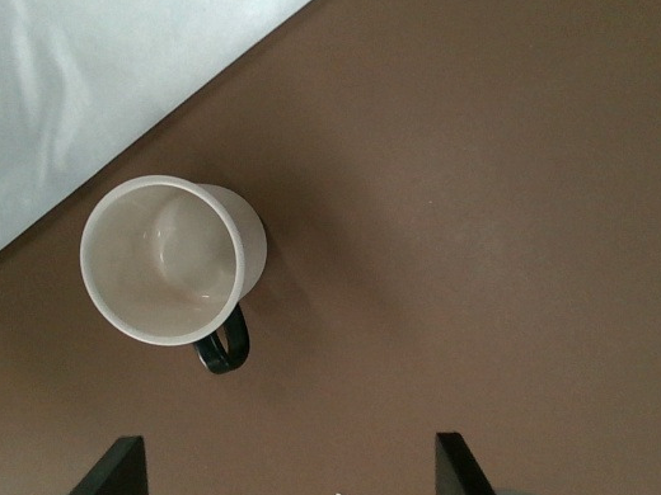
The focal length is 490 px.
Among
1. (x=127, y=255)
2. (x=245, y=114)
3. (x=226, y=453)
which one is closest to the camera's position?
(x=127, y=255)

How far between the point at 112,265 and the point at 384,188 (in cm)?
18.3

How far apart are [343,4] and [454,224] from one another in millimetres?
164

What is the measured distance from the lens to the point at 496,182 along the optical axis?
13.12 inches

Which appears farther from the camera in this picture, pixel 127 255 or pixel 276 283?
pixel 276 283

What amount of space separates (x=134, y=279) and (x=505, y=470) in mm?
295

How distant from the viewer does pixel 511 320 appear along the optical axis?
34.2 centimetres

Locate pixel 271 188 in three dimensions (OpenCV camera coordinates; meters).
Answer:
(-0.041, -0.041, 0.346)

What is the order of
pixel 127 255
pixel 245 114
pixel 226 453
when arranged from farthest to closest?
pixel 226 453 → pixel 245 114 → pixel 127 255

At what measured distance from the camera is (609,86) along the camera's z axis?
12.65 inches

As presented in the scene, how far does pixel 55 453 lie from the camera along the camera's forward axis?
38.2cm

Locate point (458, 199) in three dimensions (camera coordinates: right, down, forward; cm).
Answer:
(8.7, -3.2, 33.6)

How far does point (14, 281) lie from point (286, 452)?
0.24 metres

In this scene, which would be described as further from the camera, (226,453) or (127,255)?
(226,453)

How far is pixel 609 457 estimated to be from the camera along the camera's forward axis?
1.137ft

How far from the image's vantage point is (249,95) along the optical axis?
0.34 meters

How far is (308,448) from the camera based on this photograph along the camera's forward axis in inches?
14.35

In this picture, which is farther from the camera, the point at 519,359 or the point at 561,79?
the point at 519,359

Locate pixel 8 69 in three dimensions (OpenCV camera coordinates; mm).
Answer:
(-230, -128, 350)

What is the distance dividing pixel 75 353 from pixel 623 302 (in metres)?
0.40

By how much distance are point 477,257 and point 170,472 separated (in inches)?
11.21

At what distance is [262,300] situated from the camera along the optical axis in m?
0.36

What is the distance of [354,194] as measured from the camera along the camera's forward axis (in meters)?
0.34
